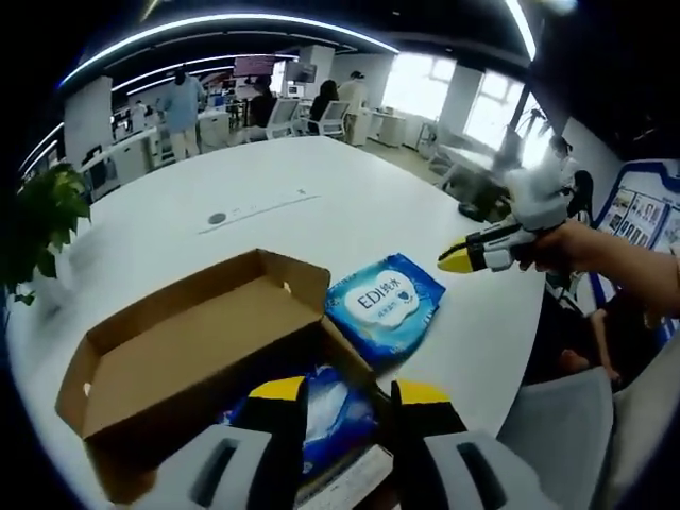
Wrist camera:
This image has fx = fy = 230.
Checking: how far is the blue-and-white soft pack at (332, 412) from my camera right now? About 157 mm
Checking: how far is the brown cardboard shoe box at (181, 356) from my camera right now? About 148 mm
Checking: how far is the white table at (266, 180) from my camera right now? About 536 mm
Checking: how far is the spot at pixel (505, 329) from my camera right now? About 325 mm
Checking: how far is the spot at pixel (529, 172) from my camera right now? About 161 mm
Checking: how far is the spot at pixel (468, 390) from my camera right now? About 242 mm
